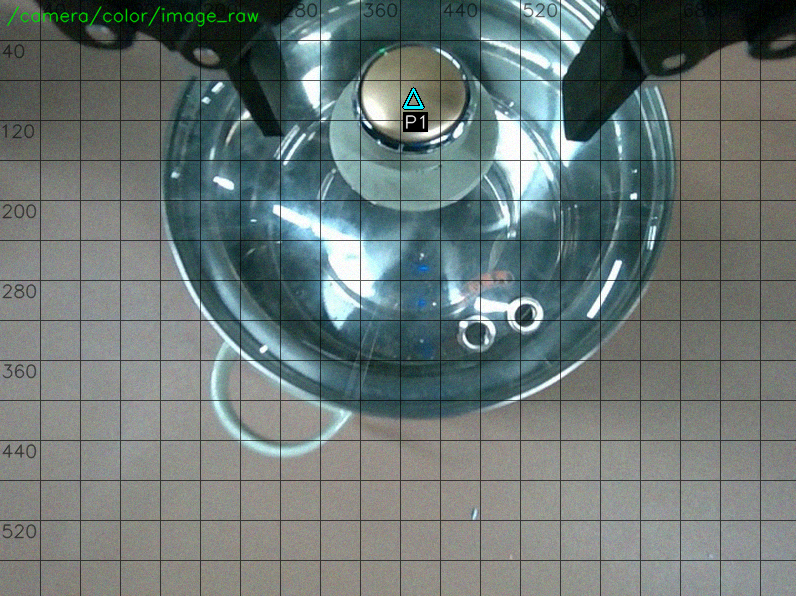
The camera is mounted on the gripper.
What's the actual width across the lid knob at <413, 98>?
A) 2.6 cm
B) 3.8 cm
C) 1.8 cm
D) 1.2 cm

B

